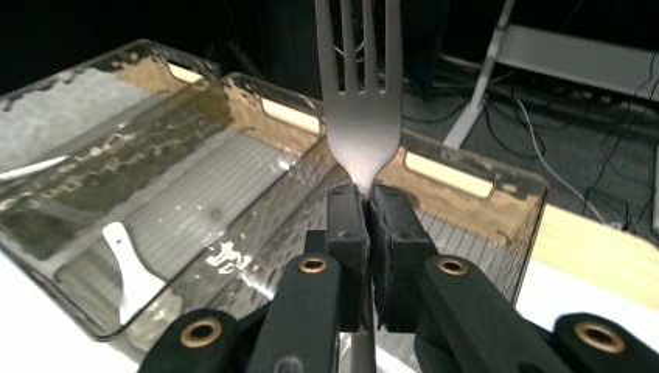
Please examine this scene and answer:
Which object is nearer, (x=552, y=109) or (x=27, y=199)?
(x=27, y=199)

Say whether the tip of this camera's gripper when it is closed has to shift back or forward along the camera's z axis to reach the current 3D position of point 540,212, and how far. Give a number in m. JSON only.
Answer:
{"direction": "forward", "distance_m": 0.130}

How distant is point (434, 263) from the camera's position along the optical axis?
7.0 centimetres

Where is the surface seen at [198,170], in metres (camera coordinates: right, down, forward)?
(-0.148, -0.018, 0.380)

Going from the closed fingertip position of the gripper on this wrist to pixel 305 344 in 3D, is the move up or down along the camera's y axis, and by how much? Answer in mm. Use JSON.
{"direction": "down", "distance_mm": 16}

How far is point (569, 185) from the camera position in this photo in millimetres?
1186

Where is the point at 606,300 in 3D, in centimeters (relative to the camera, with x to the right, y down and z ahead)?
(22.1, 9.1, 26.8)

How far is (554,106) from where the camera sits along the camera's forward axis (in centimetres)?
147.6

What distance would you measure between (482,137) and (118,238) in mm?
1361

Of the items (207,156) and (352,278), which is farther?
(207,156)

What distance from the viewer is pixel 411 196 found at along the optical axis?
0.341 meters

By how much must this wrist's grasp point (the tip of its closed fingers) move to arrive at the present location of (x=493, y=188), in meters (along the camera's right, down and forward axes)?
(0.132, -0.004, 0.177)

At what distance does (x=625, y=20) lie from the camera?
1.189 meters

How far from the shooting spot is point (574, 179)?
3.945ft

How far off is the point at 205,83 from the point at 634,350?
0.395 m

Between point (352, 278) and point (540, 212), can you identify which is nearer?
point (352, 278)

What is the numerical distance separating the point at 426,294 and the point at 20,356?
0.329 metres

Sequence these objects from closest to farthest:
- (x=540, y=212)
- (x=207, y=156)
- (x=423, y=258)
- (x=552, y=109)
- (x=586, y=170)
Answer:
1. (x=423, y=258)
2. (x=540, y=212)
3. (x=207, y=156)
4. (x=586, y=170)
5. (x=552, y=109)

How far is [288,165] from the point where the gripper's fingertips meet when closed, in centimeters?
27.0

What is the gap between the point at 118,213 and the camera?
0.339 m

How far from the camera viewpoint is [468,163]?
28.8 centimetres

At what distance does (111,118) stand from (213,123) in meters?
0.154

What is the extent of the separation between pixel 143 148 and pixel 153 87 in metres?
0.190

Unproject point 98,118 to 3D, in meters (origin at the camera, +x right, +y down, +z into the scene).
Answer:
(-0.304, -0.089, 0.442)

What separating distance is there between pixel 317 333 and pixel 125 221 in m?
0.347

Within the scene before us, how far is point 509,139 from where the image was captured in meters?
1.354

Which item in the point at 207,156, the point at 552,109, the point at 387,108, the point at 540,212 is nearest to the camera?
the point at 387,108
